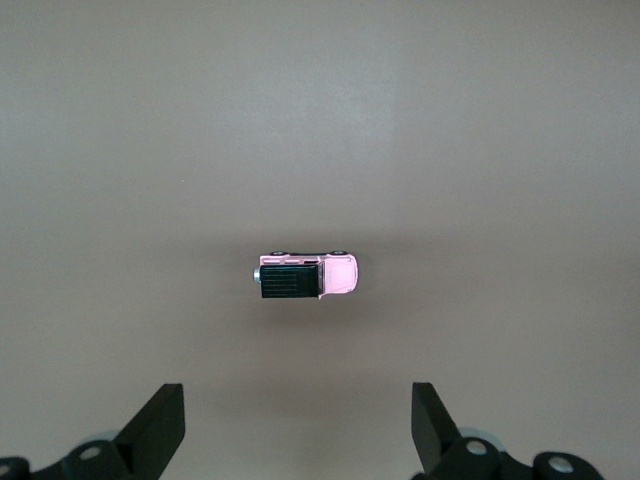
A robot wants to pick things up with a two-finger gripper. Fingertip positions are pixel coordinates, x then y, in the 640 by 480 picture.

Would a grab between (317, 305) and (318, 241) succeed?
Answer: Yes

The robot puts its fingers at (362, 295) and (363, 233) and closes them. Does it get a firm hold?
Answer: No

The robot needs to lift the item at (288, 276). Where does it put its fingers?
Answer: [[301, 299], [305, 246]]

